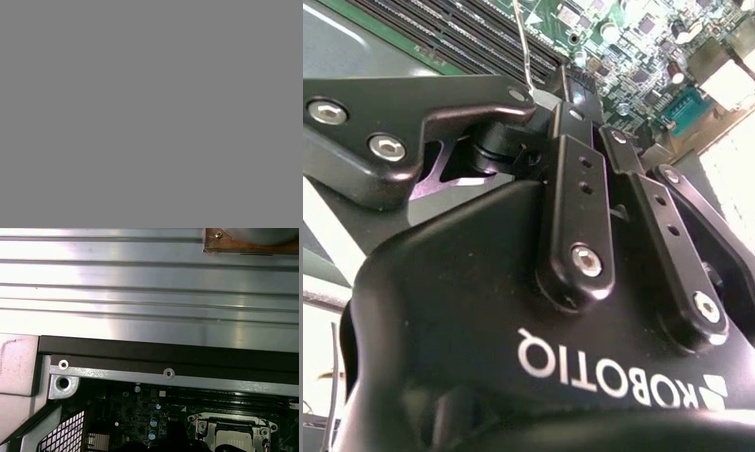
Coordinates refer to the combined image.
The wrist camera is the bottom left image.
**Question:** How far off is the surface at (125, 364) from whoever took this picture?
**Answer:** 0.086 metres

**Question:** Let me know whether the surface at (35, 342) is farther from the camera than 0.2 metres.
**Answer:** no

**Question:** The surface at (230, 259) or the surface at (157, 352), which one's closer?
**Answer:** the surface at (157, 352)

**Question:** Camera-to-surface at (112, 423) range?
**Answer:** 0.224 metres

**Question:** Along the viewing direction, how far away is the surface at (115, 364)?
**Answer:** 0.086 metres

